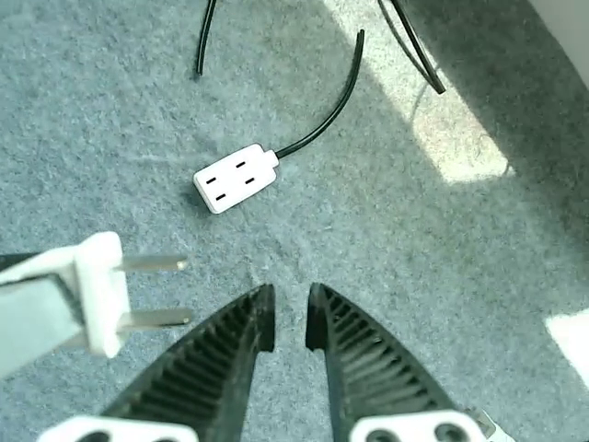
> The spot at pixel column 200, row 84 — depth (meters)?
Seen from the camera, the spot at pixel column 200, row 84 lies at a depth of 0.286 m.
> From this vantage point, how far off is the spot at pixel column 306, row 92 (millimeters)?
The spot at pixel column 306, row 92 lies at roughly 303 mm from the camera.
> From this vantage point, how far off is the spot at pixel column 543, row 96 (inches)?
The spot at pixel column 543, row 96 appears at a camera distance of 13.8 in.
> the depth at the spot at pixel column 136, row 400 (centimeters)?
Seen from the camera, the spot at pixel column 136, row 400 lies at a depth of 8.1 cm.
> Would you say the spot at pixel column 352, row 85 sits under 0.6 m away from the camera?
yes
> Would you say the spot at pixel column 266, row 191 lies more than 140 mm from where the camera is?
yes
